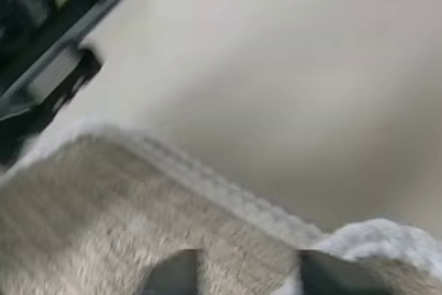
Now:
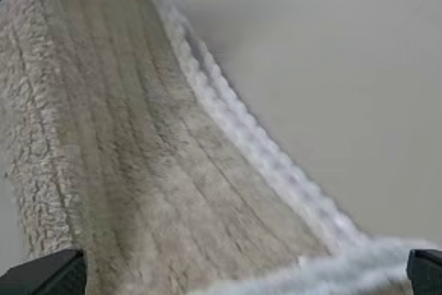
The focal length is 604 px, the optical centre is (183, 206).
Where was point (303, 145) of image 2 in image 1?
[272, 179]
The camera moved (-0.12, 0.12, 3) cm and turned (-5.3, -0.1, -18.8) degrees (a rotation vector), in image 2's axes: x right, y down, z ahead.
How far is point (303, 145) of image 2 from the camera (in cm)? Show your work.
In image 1: (272, 179)
Lens distortion: small
Corrected for the turn = (272, 179) rotated by (5.3, 0.1, 18.8) degrees = (287, 154)
Shift in x = 287 - 303 = -16 px
Pixels from centre = 287 - 183 = 104 px
Depth = (focal length · move right - pixels from centre · move ahead) / shift = (604 · (-0.12) - 104 · 3) / (-16) = (-72.48 - 312) / (-16) = -384.48 / (-16) = 24.0 cm
